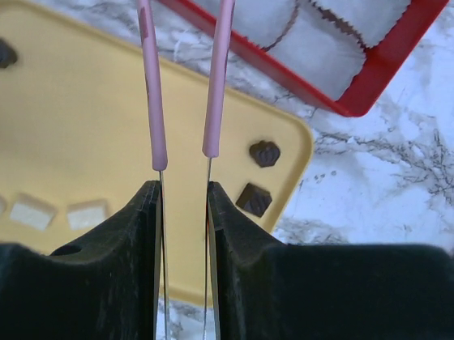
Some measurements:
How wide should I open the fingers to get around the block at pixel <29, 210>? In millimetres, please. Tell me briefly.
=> Edge to edge, the block at pixel <29, 210> spans 24 millimetres.
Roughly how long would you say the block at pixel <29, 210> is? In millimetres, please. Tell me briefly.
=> The true length of the block at pixel <29, 210>, not its pixel size, is 35 millimetres.
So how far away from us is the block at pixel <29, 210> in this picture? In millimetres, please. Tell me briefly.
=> From where the picture was taken, the block at pixel <29, 210> is about 279 millimetres away.
